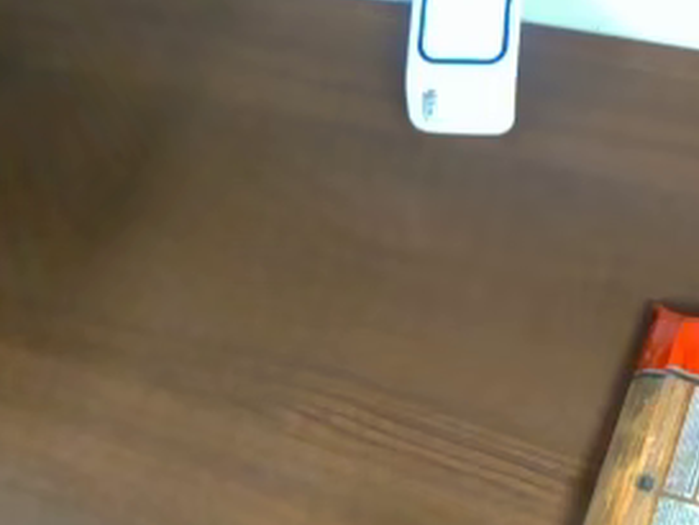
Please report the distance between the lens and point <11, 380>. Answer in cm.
Roughly 67.6 cm.

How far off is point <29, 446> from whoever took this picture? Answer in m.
Roughly 0.644 m.

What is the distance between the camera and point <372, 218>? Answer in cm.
Roughly 69.3 cm.

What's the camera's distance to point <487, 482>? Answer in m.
Roughly 0.569 m.

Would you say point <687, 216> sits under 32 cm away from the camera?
No.

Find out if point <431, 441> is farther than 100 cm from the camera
No.

